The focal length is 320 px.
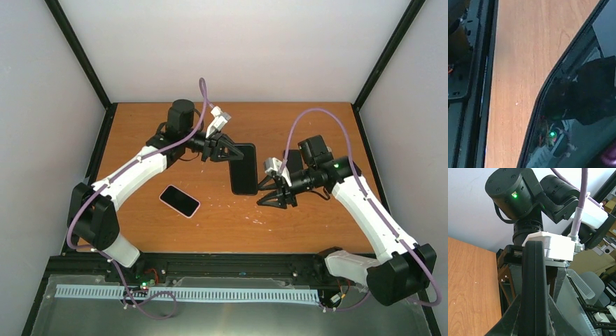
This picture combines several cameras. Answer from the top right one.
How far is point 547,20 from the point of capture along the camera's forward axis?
1.894ft

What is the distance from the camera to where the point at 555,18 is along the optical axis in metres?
0.577

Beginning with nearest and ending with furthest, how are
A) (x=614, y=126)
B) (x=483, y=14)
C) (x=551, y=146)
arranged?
(x=614, y=126) < (x=551, y=146) < (x=483, y=14)

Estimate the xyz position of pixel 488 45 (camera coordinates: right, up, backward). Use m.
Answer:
(-0.079, 0.068, -0.578)

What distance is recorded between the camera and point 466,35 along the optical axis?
0.575 m

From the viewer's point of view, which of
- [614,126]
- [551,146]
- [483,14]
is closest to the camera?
[614,126]

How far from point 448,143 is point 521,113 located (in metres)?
0.110

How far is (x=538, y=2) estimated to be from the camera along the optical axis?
619 millimetres

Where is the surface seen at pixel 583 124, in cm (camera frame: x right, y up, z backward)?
(1.1, -0.9, -6.8)

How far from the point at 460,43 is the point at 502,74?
0.271 ft

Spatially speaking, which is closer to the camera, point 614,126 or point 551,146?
point 614,126

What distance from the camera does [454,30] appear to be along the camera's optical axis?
48.3 centimetres

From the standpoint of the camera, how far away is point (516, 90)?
0.475 metres

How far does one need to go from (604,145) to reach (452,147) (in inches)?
15.37

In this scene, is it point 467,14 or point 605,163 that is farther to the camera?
point 467,14

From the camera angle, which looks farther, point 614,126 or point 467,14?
point 467,14

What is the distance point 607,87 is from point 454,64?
0.471 metres

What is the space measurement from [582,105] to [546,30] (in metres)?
0.493

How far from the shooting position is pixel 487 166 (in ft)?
1.291

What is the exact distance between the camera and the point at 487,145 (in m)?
0.416

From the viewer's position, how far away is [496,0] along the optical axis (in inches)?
26.84

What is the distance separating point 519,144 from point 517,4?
319 mm

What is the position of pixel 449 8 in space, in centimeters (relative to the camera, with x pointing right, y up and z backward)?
(-11.4, 10.3, -43.9)
